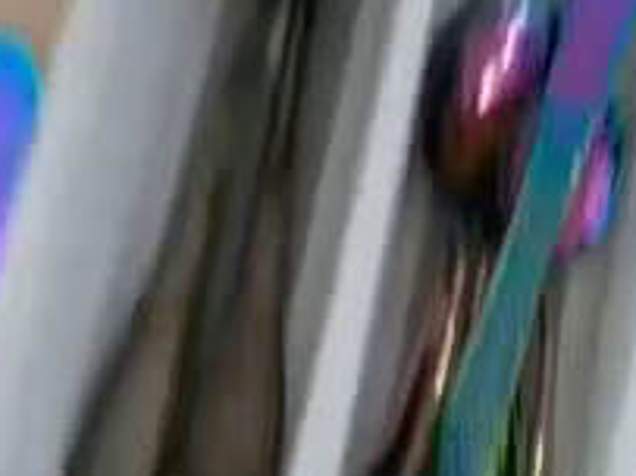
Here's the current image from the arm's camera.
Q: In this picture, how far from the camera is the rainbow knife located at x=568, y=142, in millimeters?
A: 214 mm
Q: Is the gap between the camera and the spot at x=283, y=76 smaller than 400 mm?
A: yes
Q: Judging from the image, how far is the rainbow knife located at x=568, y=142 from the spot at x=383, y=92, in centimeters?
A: 4 cm
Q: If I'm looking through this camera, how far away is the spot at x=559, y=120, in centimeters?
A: 22 cm
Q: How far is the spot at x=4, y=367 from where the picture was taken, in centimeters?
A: 17 cm
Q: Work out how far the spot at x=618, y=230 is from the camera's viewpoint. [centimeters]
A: 22 cm
